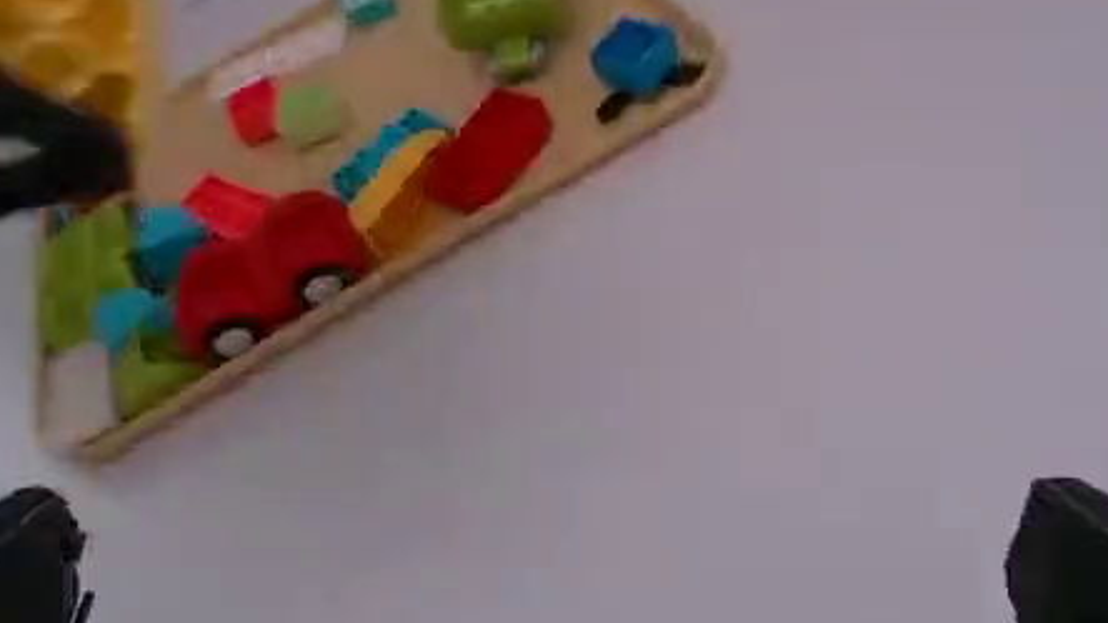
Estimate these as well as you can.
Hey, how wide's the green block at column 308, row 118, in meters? Around 0.040 m, I'd say.
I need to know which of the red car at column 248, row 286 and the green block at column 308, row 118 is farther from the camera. The green block is deeper.
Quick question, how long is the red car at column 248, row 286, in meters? It comes to about 0.092 m.
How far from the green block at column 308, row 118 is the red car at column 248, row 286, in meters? ~0.127 m
